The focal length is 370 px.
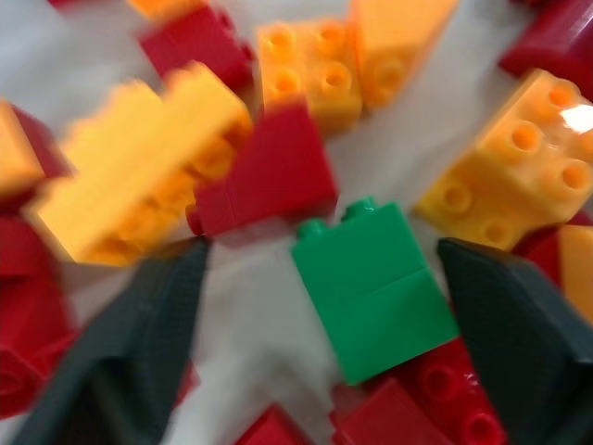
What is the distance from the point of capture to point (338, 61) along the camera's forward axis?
109 mm

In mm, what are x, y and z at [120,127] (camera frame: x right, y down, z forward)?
(-48, -26, 99)

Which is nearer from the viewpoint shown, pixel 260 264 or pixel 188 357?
pixel 188 357

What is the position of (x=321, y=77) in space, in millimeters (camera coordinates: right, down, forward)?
(7, -43, 107)

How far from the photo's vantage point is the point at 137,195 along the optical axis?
0.095m

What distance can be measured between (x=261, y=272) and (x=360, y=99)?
0.199 ft

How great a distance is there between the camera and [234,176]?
0.095 meters

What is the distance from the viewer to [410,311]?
0.089 meters

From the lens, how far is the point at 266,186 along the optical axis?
95 mm

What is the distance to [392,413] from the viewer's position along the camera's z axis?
9.0 centimetres

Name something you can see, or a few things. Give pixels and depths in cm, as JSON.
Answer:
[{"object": "green block", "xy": [374, 286], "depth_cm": 9.1}]

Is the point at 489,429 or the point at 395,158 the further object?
the point at 395,158

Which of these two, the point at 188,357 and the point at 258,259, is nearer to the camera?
the point at 188,357

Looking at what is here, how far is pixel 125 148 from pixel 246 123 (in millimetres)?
33

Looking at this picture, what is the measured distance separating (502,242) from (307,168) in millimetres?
62

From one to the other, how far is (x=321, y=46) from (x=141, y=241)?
78mm

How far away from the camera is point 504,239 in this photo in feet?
0.347

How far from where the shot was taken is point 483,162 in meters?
0.099
